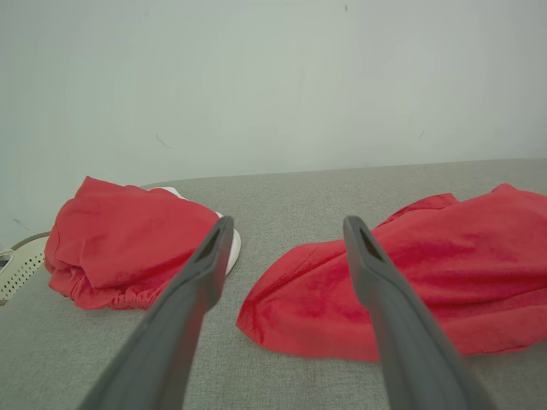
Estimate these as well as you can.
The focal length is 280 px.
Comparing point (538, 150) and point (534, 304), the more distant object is point (538, 150).
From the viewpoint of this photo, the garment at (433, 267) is 9 in away.
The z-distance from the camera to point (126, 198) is 12 in.
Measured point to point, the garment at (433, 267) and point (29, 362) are 13 in apart.
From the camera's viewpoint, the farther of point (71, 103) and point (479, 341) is point (71, 103).
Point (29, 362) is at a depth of 9 in.
